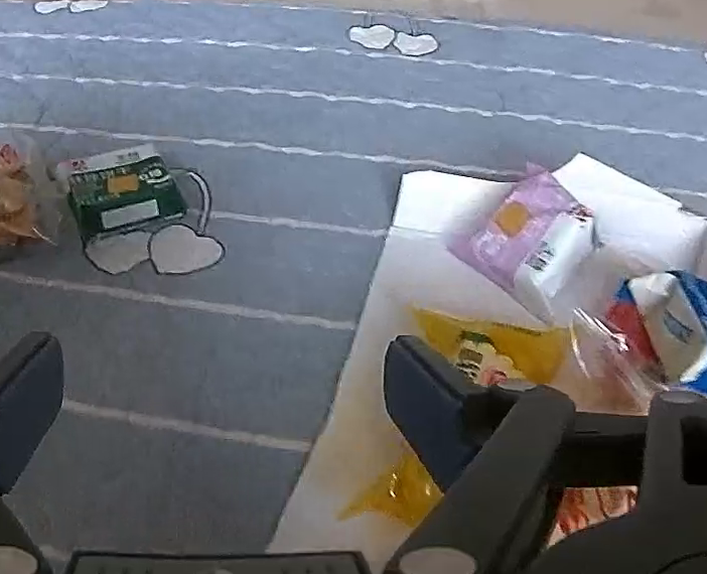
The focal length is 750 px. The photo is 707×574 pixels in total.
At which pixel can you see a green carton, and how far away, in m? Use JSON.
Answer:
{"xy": [125, 189], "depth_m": 0.357}

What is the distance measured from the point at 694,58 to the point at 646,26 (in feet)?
5.048

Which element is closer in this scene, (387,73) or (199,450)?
(199,450)

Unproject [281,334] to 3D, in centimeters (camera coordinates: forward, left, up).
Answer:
(32.3, 3.0, -2.1)

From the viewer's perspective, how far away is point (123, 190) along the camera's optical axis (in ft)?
1.171

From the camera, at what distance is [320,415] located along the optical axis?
29.1 cm

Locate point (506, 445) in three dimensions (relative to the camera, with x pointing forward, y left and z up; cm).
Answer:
(8.6, -1.8, -1.9)

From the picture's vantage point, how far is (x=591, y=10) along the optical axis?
1956 mm

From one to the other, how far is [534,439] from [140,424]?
8.74 inches

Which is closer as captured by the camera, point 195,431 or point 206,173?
point 195,431

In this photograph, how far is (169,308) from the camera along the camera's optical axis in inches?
12.92

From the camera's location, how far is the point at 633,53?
0.560m

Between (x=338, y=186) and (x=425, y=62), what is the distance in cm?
16.9

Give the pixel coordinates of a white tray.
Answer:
(372, 325)

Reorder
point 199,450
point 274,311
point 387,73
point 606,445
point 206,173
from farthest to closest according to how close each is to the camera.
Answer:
point 387,73
point 206,173
point 274,311
point 199,450
point 606,445

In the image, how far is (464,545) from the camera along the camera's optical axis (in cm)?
6.7

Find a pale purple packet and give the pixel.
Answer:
[518,220]

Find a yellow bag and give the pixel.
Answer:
[477, 345]

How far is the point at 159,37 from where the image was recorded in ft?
1.743

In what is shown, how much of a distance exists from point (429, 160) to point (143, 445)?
239 mm

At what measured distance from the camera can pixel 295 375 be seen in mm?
307
